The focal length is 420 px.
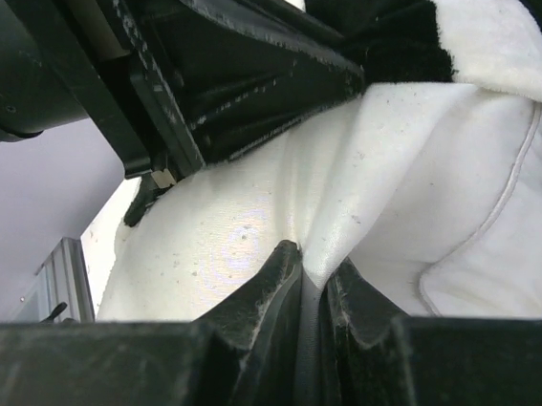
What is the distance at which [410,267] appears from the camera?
0.151 meters

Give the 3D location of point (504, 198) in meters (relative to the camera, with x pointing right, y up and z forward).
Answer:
(0.094, 0.002, 0.158)

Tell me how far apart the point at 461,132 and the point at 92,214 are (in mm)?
742

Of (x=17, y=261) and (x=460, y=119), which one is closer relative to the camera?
(x=460, y=119)

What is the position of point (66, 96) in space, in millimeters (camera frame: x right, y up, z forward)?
(-67, 36, 145)

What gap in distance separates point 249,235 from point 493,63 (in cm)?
11.9

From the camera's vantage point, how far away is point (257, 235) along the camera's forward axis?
15.3cm

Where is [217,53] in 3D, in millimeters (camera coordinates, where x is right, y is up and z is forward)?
(-18, 52, 146)

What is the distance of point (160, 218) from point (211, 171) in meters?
0.032

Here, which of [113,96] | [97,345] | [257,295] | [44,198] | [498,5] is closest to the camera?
[97,345]

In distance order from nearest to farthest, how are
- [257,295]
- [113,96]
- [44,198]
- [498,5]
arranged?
[257,295] < [113,96] < [498,5] < [44,198]

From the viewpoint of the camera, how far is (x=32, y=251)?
772 mm

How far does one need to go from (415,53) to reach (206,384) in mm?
159

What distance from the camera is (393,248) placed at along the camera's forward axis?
0.148m

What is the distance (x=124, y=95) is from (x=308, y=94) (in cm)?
6.6

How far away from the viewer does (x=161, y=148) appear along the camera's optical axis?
0.161 meters

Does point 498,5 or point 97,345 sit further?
point 498,5

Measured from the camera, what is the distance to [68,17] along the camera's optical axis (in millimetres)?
121

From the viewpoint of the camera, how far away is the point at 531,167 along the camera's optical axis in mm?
169

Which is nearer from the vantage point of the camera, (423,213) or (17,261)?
(423,213)

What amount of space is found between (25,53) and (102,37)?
0.026 meters

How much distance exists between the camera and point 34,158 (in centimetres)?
69.2

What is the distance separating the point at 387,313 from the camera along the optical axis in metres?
0.082
